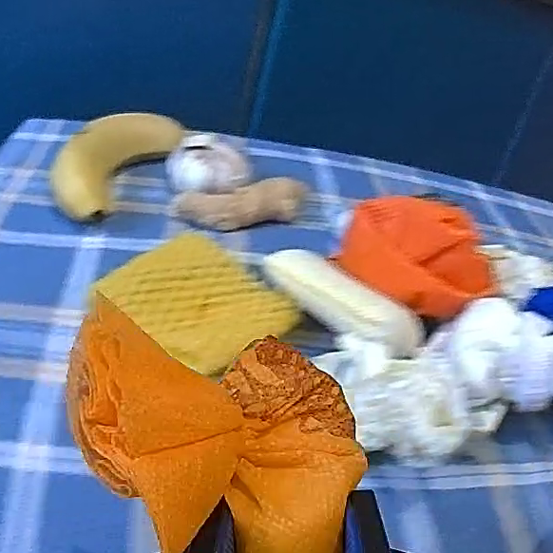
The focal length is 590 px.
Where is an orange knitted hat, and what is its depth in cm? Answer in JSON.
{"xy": [420, 256], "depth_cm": 28.2}
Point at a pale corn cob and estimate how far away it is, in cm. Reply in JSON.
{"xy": [340, 300], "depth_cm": 26.7}
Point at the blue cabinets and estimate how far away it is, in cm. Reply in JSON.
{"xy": [80, 17], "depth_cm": 48.3}
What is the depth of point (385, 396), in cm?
22.0
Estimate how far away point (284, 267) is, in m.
0.294
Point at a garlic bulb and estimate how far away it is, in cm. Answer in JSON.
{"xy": [204, 164], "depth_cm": 36.5}
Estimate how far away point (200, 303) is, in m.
0.280
